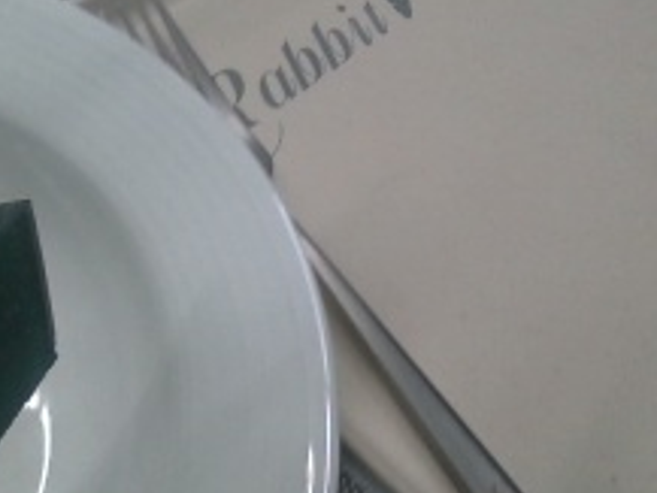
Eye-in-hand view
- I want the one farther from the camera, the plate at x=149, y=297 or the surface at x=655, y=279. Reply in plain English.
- The farther one is the surface at x=655, y=279.
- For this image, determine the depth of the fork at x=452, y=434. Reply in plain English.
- Around 15.9 cm.
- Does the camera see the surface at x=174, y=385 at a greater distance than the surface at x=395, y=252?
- no
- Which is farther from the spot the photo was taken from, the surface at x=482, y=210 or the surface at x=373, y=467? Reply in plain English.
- I'd go with the surface at x=482, y=210.
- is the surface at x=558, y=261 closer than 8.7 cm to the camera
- no
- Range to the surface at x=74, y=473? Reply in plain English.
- That's 13.6 cm.
